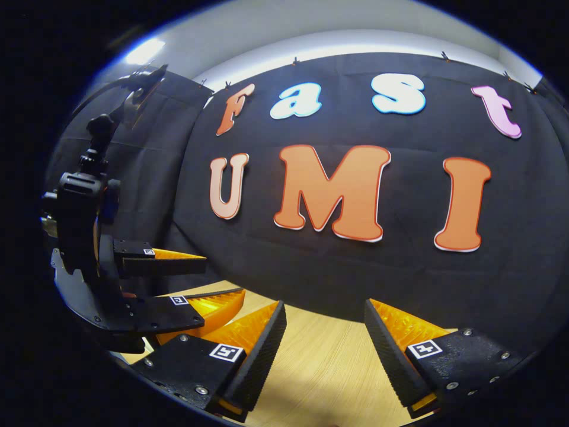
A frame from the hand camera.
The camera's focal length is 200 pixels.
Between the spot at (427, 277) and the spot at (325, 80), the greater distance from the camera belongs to the spot at (325, 80).
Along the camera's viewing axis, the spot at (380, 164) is 45.7 cm out.
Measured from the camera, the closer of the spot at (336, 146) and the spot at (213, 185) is the spot at (336, 146).
